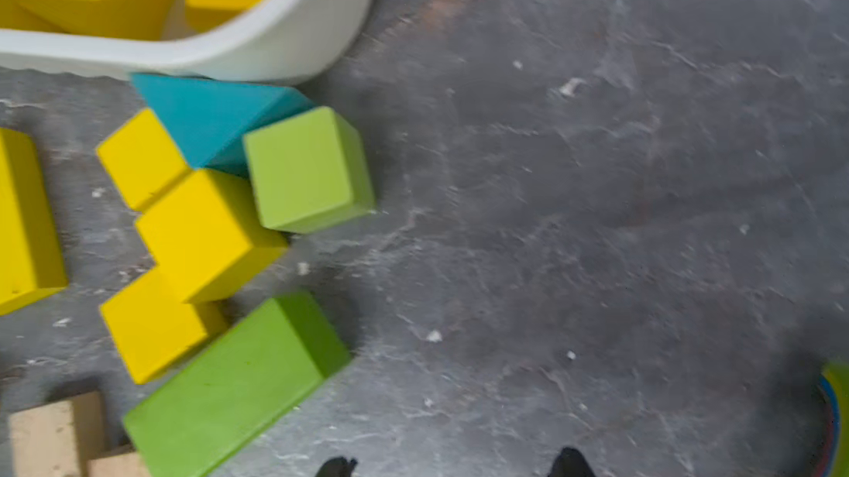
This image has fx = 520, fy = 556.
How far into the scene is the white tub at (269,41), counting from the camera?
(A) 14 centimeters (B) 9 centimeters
(A)
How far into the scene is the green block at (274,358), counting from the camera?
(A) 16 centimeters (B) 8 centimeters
(A)
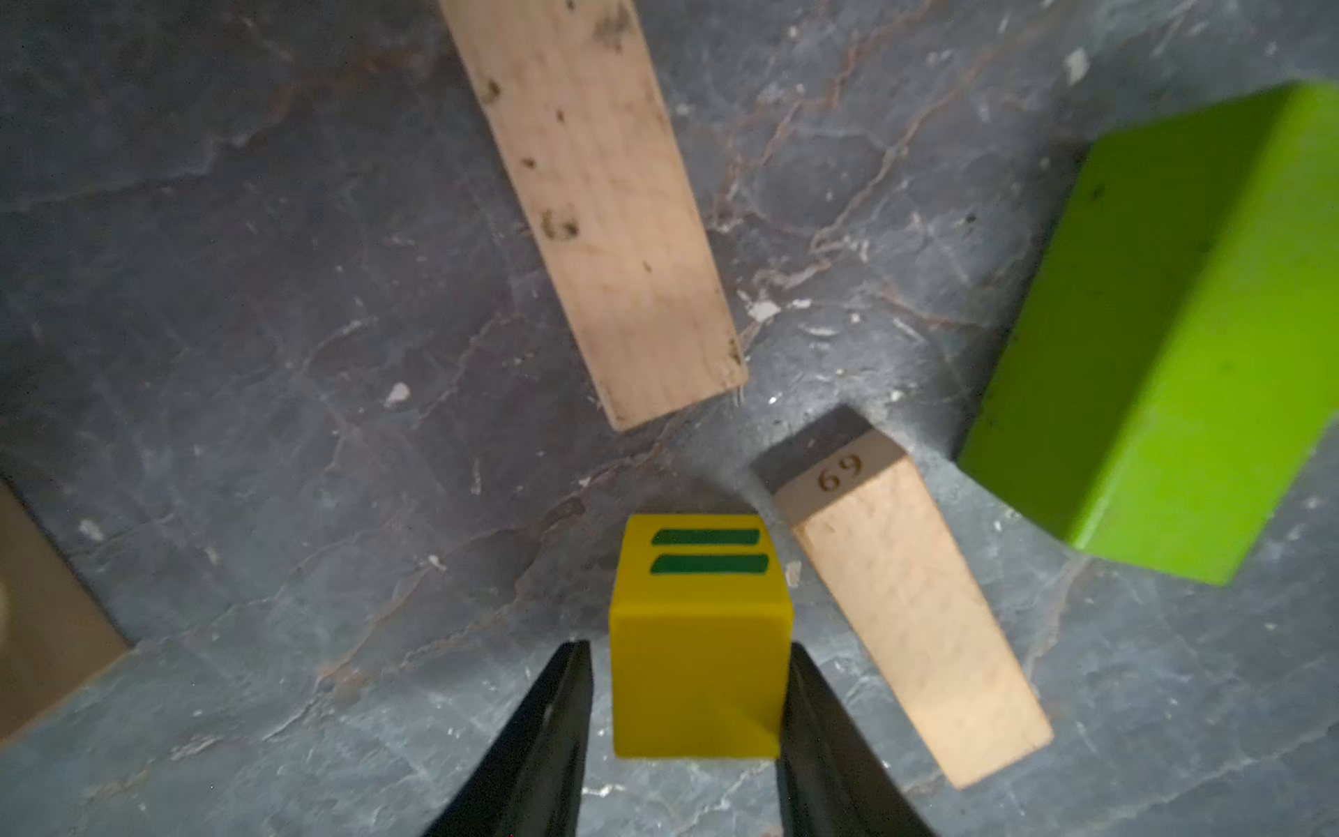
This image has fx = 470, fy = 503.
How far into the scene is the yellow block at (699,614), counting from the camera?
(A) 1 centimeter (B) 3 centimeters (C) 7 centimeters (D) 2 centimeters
(C)
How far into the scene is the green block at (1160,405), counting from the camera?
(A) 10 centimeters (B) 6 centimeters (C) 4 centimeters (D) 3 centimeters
(B)
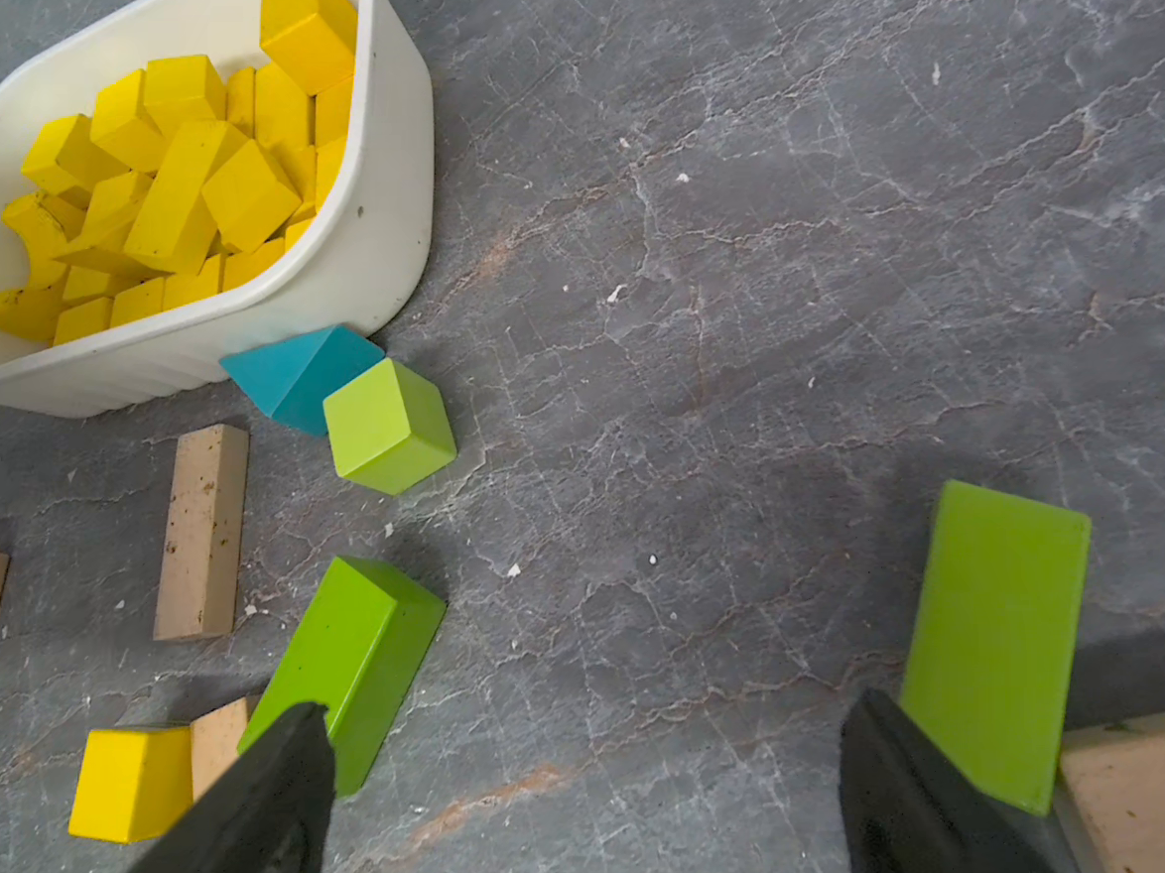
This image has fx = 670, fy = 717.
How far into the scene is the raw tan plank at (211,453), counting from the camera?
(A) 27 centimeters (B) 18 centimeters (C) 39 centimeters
(A)
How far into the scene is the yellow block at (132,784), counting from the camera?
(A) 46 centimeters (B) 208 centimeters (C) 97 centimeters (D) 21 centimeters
(D)
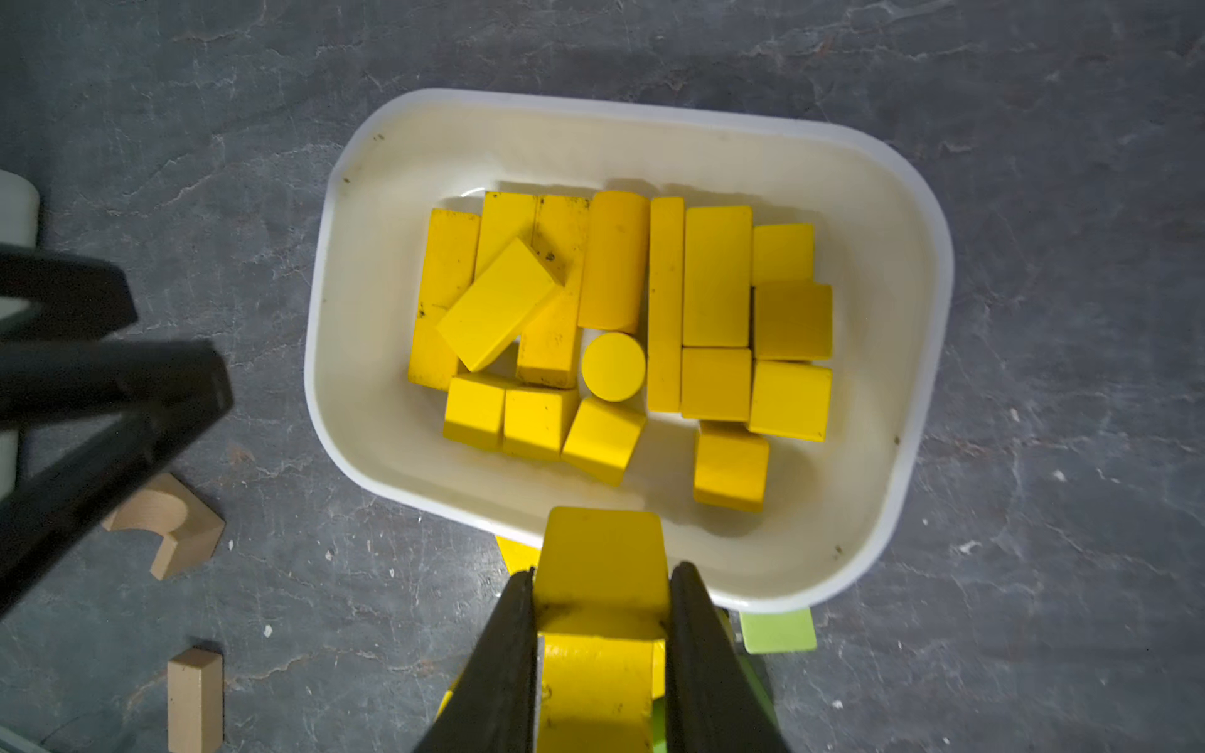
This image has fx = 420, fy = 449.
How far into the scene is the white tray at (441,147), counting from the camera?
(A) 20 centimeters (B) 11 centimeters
(A)
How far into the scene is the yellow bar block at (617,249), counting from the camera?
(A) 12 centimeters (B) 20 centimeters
(B)
